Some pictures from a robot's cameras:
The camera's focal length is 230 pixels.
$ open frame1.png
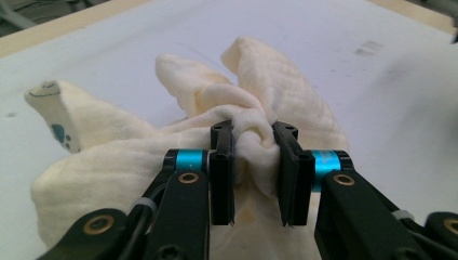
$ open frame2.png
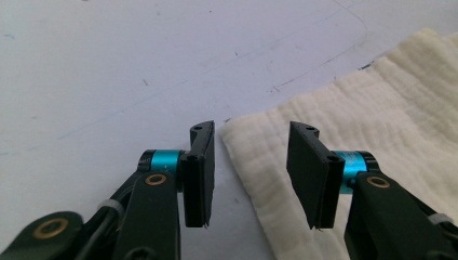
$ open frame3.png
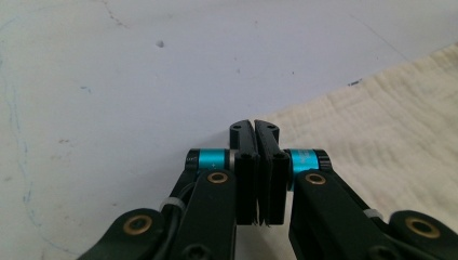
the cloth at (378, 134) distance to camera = 0.163 metres
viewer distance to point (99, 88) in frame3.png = 0.141 metres
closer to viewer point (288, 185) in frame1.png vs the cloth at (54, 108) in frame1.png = point (288, 185) in frame1.png
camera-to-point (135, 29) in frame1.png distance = 0.324 metres
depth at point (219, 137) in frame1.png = 0.087 metres
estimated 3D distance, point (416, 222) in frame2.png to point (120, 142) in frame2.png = 0.119 metres
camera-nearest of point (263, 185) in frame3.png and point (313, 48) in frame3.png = point (263, 185) in frame3.png
